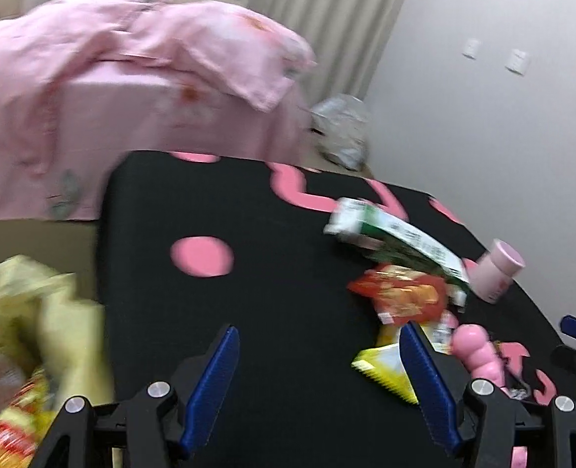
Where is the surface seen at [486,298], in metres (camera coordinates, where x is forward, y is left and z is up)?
(0.314, -0.245, -0.077)

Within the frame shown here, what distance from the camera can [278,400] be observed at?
0.154 metres

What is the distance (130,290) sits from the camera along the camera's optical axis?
0.593ft

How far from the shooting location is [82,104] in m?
0.366

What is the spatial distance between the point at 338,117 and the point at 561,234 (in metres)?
1.441

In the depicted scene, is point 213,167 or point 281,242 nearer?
point 281,242

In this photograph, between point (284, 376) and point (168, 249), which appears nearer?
point (284, 376)

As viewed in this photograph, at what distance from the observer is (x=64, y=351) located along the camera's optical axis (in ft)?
0.416

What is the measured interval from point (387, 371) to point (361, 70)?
7.538ft

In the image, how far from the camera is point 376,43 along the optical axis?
6.112 ft

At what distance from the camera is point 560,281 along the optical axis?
55.6cm

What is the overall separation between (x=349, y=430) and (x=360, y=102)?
1.921m

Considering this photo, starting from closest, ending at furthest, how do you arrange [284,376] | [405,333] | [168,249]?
[405,333]
[284,376]
[168,249]

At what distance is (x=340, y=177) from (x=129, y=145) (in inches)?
13.12

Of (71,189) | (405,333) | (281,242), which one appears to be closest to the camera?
(405,333)

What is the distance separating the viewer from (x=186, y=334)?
17.0 centimetres

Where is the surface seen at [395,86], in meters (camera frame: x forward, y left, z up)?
(1.635, -0.631, 0.919)

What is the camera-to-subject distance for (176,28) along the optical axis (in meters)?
0.365

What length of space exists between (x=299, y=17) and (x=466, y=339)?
7.241ft

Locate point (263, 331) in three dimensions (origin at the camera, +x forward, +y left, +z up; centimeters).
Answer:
(19.1, 1.6, -6.3)

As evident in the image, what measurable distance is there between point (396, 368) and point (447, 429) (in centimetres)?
12.8

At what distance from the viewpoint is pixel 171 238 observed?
230mm

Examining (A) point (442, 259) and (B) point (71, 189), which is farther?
(B) point (71, 189)
